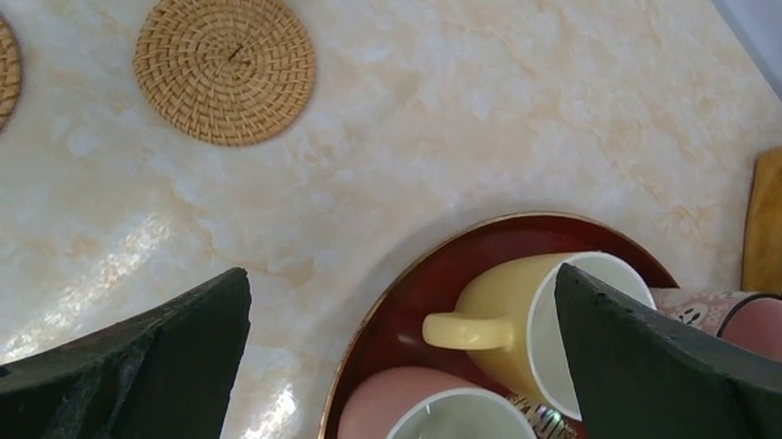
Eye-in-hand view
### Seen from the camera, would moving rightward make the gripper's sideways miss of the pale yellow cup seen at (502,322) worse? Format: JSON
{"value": "no"}

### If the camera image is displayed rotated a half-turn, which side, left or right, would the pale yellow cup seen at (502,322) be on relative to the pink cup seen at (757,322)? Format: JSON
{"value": "right"}

